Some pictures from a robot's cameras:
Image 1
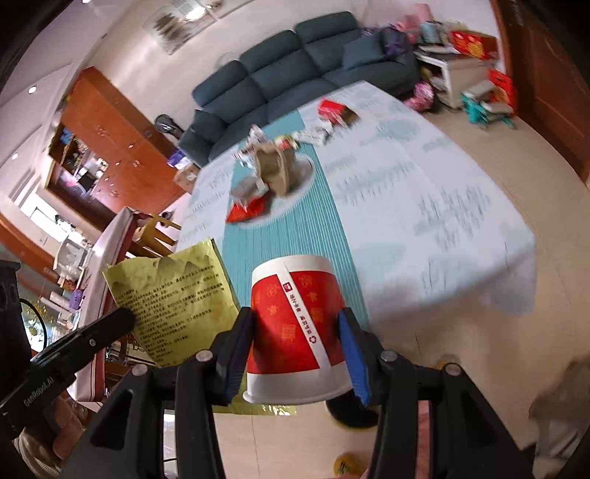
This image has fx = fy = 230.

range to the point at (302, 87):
149.8 cm
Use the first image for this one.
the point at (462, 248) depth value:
21.0 cm
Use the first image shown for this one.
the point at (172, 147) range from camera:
219.3 cm
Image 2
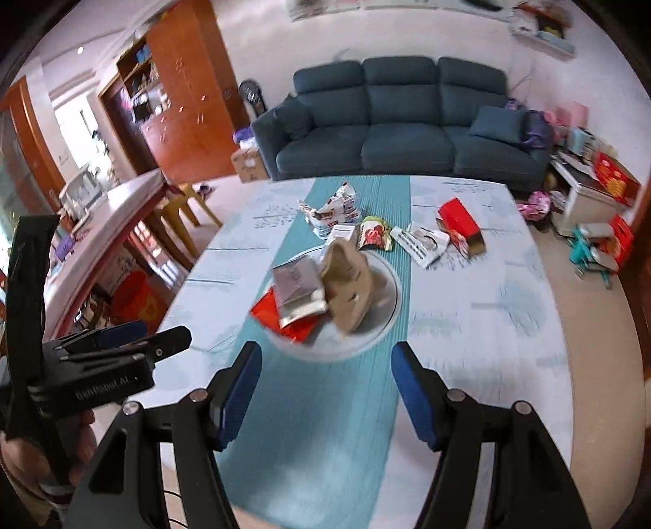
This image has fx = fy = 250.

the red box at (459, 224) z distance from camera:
33.6 cm
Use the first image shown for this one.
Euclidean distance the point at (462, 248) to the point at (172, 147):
288.2 cm
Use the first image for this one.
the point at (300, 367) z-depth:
9.3 cm
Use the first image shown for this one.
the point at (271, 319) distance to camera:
10.6 cm
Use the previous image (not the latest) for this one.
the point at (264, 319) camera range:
10.8 cm
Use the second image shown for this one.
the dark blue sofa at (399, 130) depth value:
144.1 cm
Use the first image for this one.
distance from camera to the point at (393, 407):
5.2 cm
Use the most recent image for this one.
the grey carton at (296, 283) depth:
32.8 cm
